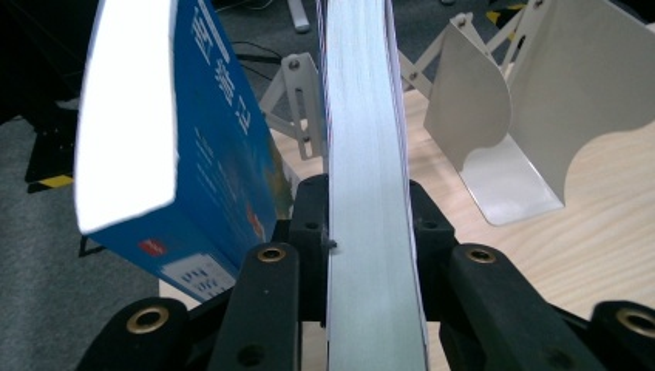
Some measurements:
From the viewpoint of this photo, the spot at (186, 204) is 10.7 cm away.
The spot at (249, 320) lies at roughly 5.5 cm from the camera.
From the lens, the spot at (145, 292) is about 97.3 cm away.
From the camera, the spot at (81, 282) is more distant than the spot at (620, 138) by 61.4 cm.
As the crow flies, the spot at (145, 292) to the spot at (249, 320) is 109.2 cm.
